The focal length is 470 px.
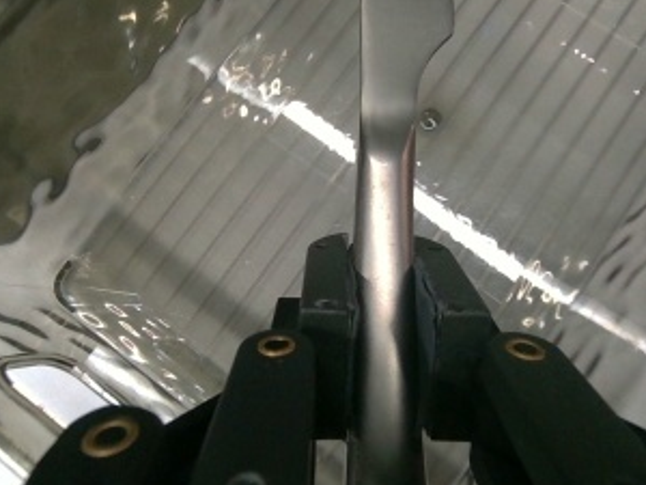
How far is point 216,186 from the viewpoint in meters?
0.167

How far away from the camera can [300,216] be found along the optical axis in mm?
163

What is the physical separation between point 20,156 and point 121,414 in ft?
0.387

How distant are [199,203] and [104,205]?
35 mm

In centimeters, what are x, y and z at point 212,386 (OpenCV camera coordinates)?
(-3.7, 4.8, 15.7)

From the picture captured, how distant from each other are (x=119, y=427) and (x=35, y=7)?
11.1cm

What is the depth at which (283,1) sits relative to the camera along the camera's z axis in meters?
0.175

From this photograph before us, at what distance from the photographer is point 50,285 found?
0.164 metres

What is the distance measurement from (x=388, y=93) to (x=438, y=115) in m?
0.067

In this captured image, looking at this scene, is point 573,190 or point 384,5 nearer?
point 384,5

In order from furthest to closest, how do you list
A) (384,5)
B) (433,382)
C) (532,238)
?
(532,238) > (384,5) > (433,382)

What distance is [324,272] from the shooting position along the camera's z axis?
9.1 centimetres

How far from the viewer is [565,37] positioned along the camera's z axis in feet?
0.554

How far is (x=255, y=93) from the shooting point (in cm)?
17.0

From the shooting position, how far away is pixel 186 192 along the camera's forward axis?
16.7 centimetres

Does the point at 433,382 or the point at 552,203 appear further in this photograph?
the point at 552,203

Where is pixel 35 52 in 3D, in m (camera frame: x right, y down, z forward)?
(-0.078, -0.051, 0.125)

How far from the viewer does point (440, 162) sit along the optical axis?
16.4 centimetres

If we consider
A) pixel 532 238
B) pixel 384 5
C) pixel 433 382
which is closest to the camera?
pixel 433 382

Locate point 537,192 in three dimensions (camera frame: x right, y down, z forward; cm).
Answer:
(7.4, -1.7, 16.1)

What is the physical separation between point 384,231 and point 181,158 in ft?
0.326

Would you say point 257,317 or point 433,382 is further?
point 257,317

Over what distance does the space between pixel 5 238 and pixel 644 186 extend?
223mm
